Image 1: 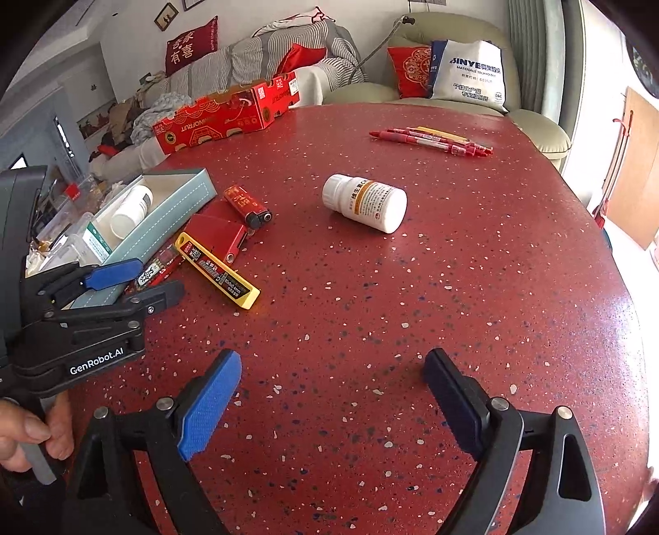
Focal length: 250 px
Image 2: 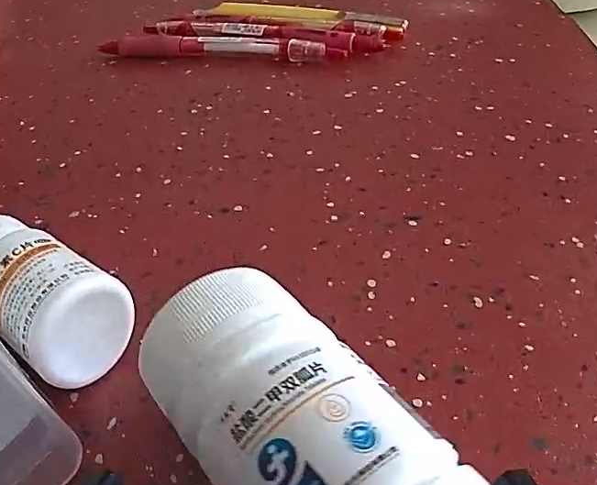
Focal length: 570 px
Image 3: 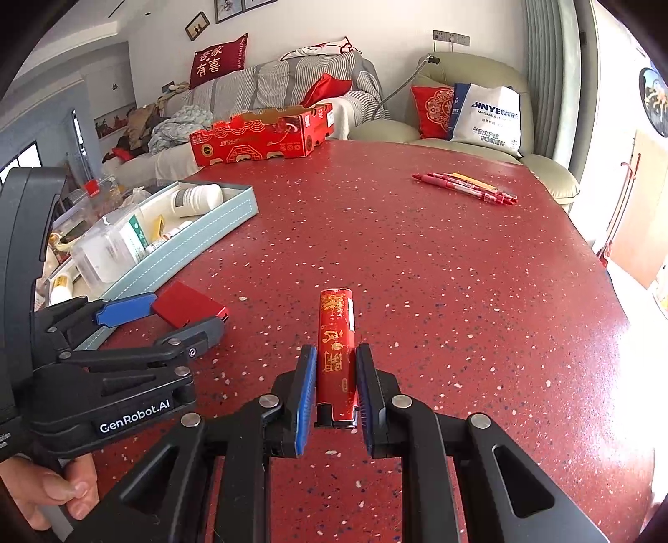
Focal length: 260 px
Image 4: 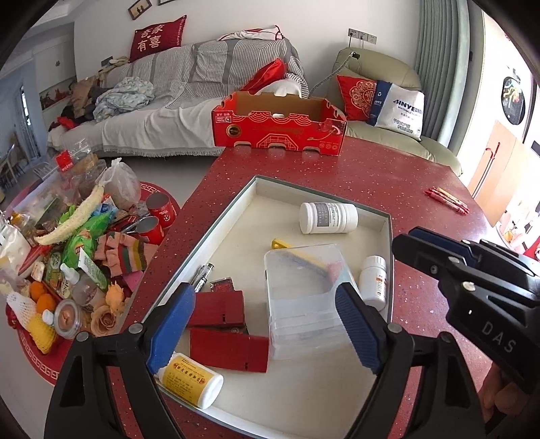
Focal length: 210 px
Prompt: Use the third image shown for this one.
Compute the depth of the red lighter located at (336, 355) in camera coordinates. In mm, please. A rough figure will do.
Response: 120

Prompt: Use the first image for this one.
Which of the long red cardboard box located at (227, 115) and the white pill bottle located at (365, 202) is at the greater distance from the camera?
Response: long red cardboard box

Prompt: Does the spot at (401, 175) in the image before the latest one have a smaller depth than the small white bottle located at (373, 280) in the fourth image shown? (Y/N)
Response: N.

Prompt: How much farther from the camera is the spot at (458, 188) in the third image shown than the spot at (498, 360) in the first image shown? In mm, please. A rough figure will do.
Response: 214

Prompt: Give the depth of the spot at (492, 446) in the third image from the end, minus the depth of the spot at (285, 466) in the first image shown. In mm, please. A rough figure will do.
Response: 32

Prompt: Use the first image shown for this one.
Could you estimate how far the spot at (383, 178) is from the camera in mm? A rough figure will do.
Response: 229

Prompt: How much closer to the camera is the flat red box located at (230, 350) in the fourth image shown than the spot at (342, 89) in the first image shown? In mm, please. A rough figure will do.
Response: 670

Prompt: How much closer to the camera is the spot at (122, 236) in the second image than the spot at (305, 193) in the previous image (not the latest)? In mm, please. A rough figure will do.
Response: 144

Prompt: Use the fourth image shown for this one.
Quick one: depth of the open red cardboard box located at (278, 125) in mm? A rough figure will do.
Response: 398

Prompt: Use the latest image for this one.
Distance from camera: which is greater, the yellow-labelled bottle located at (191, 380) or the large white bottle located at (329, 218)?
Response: large white bottle

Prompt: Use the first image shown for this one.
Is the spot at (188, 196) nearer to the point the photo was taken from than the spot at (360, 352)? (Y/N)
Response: N.

